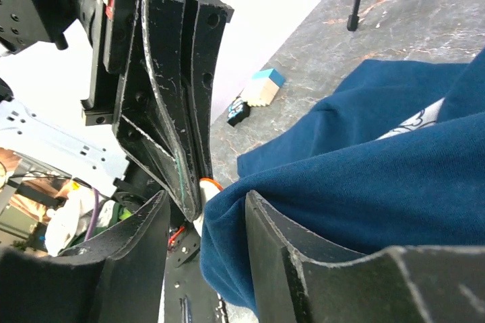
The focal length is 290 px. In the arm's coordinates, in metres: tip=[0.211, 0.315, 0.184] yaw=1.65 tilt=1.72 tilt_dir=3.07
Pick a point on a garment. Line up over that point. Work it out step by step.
Garment: pixel (329, 174)
Where the gripper would land: (374, 305)
Gap right in the image ≈ 0.053 m, after correcting for the viewing angle (in raw pixels, the point is left of the landing spot)
Gap up in the image ≈ -0.005 m, after correcting for the viewing angle (in raw pixels, the point is above the landing spot)
Image right, in the arm's axes = (cos(yaw), sin(yaw)) = (cos(1.65), sin(1.65)) = (-0.079, 0.997)
Image up, in the arm's axes = (-sin(yaw), cos(yaw)) = (-0.997, -0.079)
Move = gap right · image right + gap up · image up = 0.053 · (-0.079, 0.997) + (-0.005) · (-0.997, -0.079) = (0.001, 0.053) m
New position = tip + move = (0.211, 0.315) + (0.001, 0.053) = (0.212, 0.368) m
Length of the move = √(0.001² + 0.053²) = 0.053 m
Lined up to begin with (within 0.02 m)? 0.053 ≥ 0.02, so no
